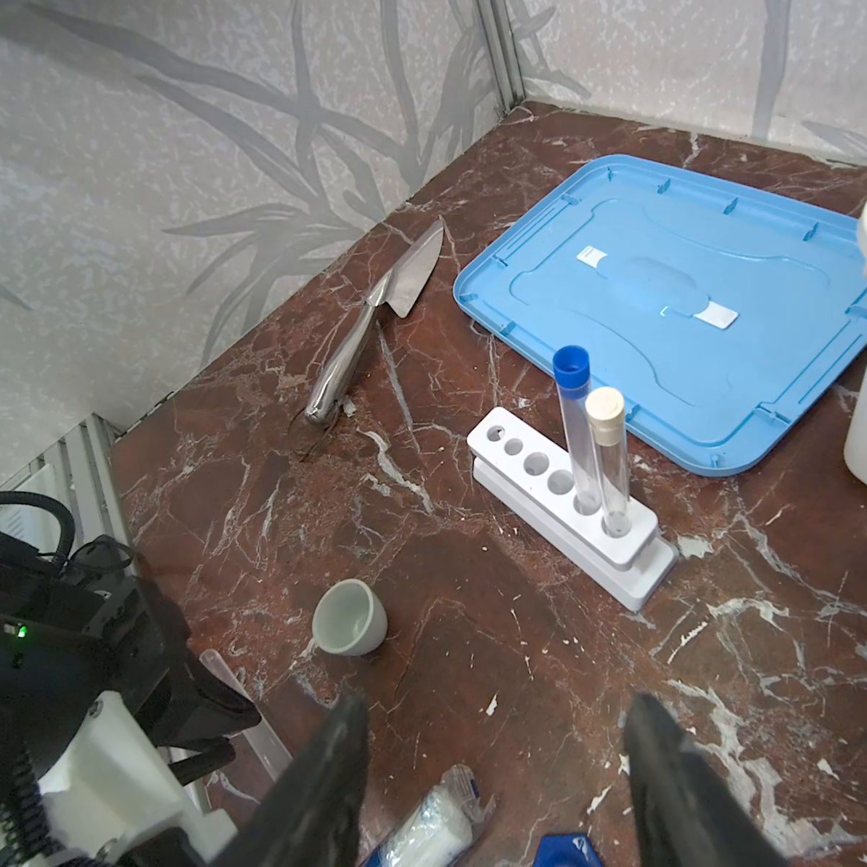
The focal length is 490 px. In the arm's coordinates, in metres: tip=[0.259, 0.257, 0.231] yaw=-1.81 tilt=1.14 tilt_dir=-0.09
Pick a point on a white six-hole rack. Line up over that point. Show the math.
White six-hole rack: pixel (565, 508)
Going straight down, the gripper lands at: (615, 787)
Error right in the picture ≈ -0.003 m
Error up in the picture ≈ 0.131 m
Picture right, in the arm's axes = (cos(yaw), sin(yaw)) = (cos(-1.81), sin(-1.81)) = (-0.237, -0.972)
Picture up, in the arm's axes = (-sin(yaw), cos(yaw)) = (0.972, -0.237)
Move = error right × picture right + error up × picture up = -0.003 × (-0.237, -0.972) + 0.131 × (0.972, -0.237) = (0.128, -0.028) m
New position = tip + move = (0.259, 0.257) + (0.128, -0.028) = (0.387, 0.229) m
Distance to move = √(0.128² + (-0.028)²) = 0.131 m
Lined up before the move (within 0.02 m)? 0.131 ≥ 0.02, so no
